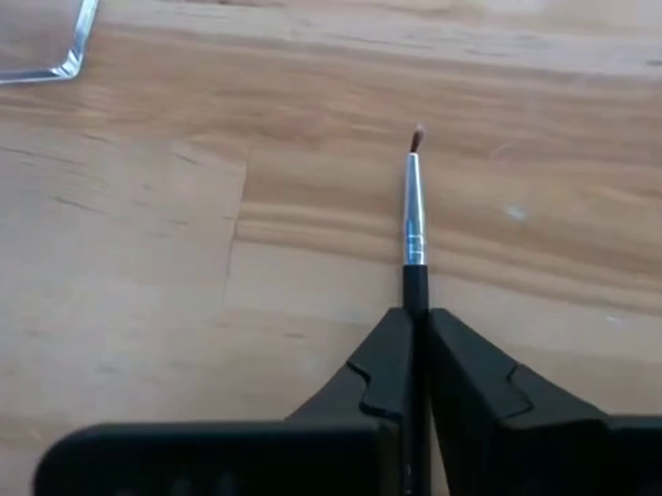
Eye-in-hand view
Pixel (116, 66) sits 5.4 in from the camera.
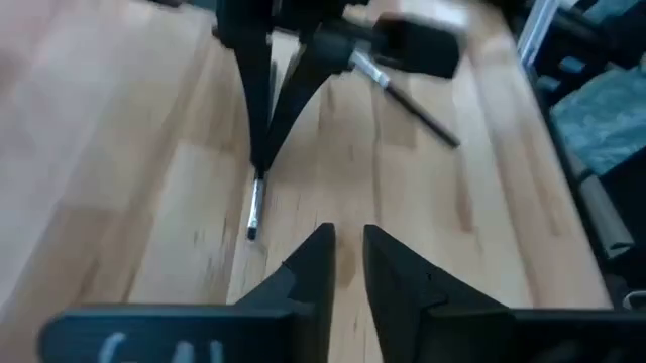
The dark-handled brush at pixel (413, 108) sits 11.4 in from the camera.
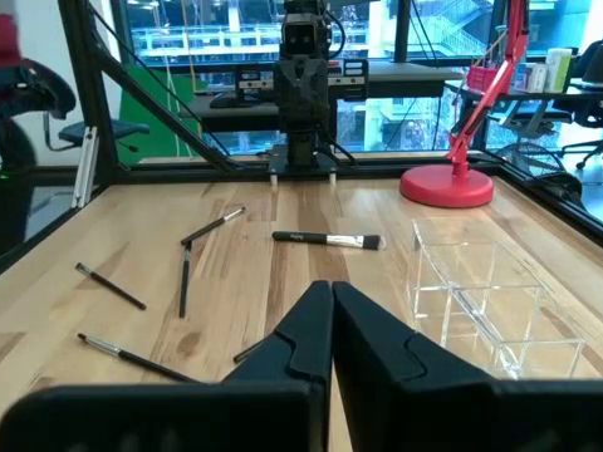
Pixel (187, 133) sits 28.5 in from the camera.
